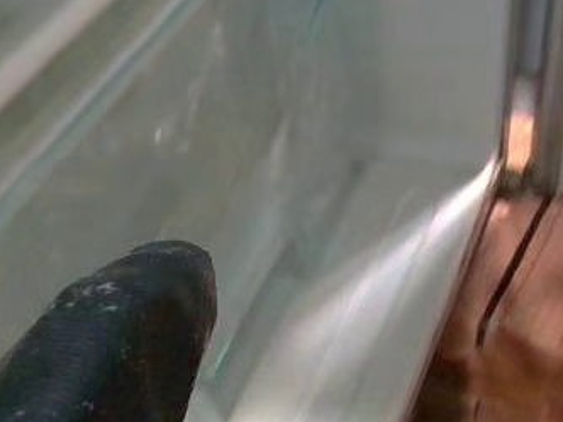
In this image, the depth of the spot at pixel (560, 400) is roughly 482 millimeters.
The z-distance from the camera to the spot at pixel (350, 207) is 461 millimeters.
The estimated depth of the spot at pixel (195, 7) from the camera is 259 millimeters.
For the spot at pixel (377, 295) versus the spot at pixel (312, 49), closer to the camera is the spot at pixel (312, 49).
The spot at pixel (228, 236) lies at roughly 342 millimeters from the camera.
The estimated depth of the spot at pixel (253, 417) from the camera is 378 millimeters.
